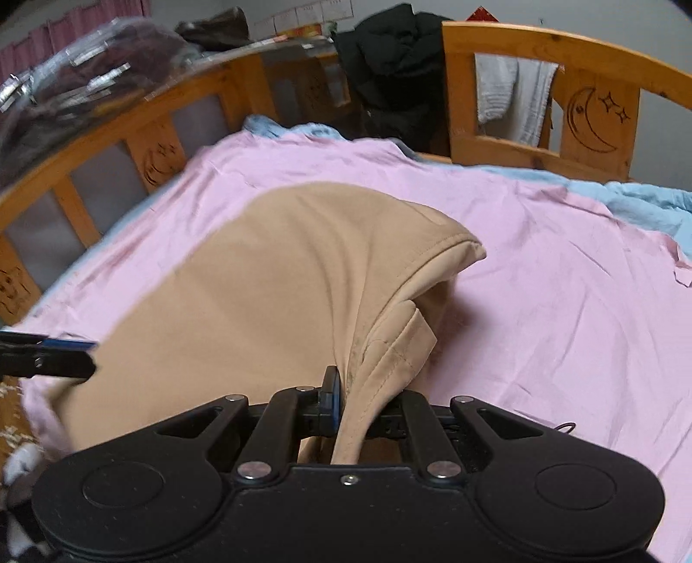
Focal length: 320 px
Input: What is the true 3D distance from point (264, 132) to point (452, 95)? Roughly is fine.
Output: 436 millimeters.
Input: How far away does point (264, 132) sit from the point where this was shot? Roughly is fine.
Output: 662 millimeters.
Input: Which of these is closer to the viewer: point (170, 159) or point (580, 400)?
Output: Point (580, 400).
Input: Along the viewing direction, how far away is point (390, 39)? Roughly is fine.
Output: 628 millimeters.
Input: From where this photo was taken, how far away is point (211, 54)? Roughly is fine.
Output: 540 millimeters.
